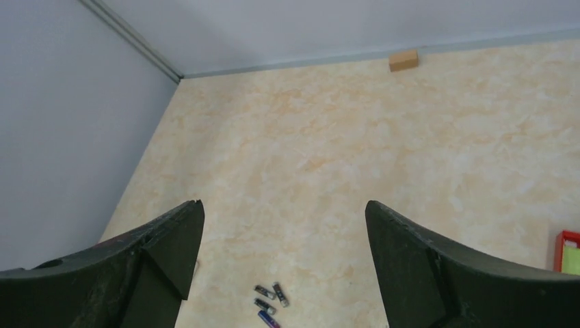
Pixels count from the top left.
how far behind the spot at pixel (390, 264), depth-wise, is the spot at pixel (353, 283)? I need it in mm.
331 mm farther.
Camera distance of the spot at pixel (16, 111)? I need it in mm.
Depth: 665 mm.
If you stretched a string from the spot at pixel (494, 227) straight to the spot at pixel (152, 130), how long would it be? I need it in mm.
About 922 mm apart.
